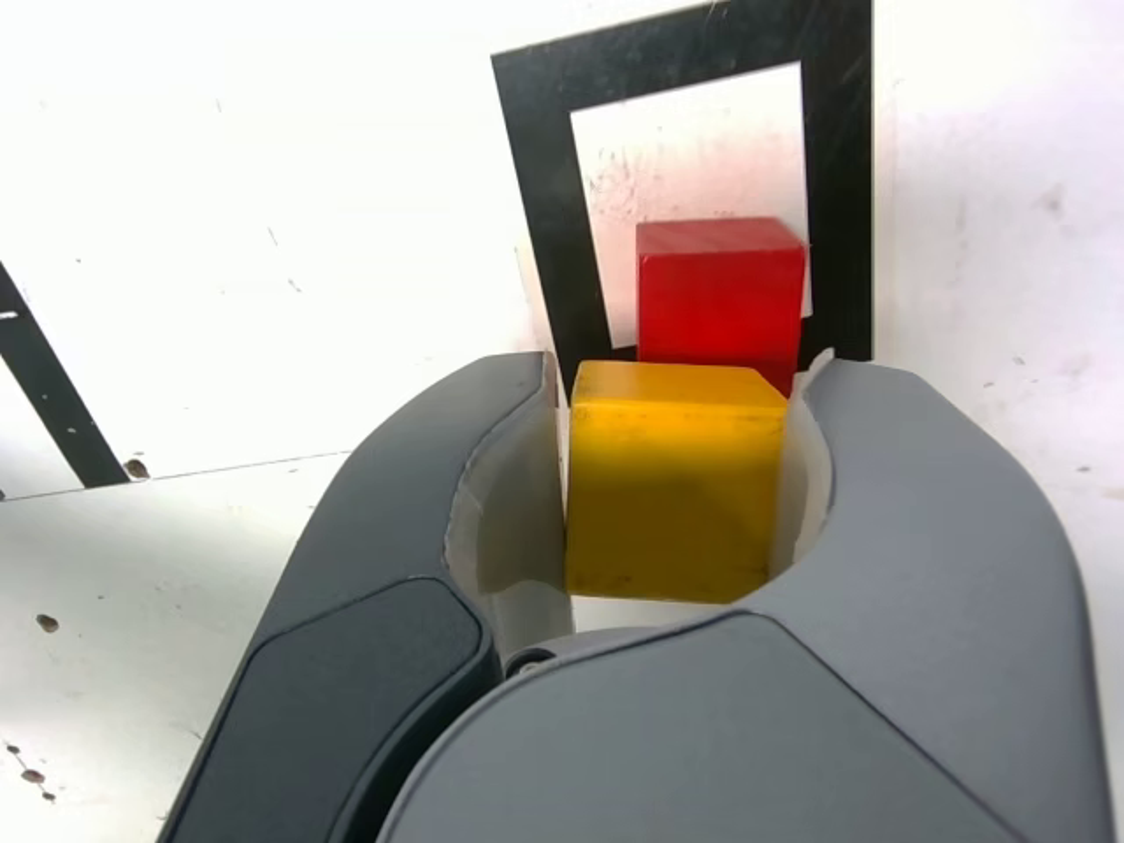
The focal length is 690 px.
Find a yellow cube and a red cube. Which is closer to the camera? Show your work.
Yellow cube: pixel (677, 545), depth ≈ 11.9 cm
Red cube: pixel (720, 281), depth ≈ 16.5 cm
Depths: 11.9 < 16.5
Answer: yellow cube
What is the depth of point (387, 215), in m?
0.20
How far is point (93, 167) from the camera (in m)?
0.20
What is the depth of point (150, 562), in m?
0.28
